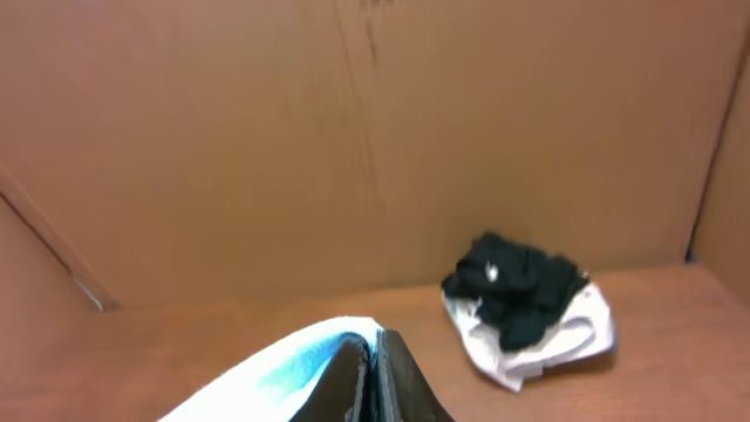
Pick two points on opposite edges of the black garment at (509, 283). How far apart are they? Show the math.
Actual size: about 19.4 cm
Opposite edges: (469, 252), (556, 321)
Size in pixels = sqrt((556 - 469)^2 + (321 - 252)^2) = 111 px
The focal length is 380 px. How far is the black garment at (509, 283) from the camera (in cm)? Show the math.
Distance from the camera = focal length * actual size / size in pixels = 380 * 19.4 / 111 = 66.4 cm
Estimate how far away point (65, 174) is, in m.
0.845
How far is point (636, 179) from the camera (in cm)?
76.3
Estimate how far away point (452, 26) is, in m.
0.630
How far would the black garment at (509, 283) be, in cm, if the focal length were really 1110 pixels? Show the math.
Distance from the camera = focal length * actual size / size in pixels = 1110 * 19.4 / 111 = 194.0 cm
